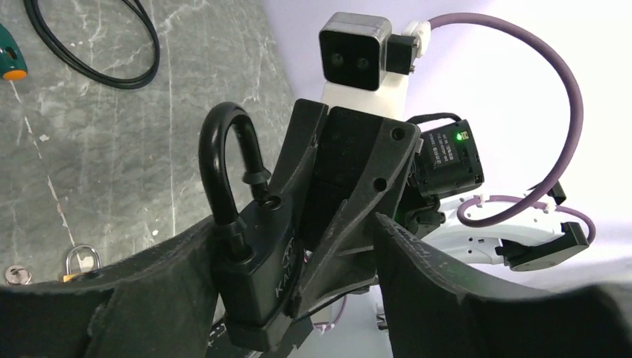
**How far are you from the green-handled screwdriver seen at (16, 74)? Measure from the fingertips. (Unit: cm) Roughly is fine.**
31 cm

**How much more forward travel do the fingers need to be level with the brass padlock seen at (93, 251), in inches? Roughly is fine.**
2 in

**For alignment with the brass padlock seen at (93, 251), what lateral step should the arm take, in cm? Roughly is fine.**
Left 21 cm

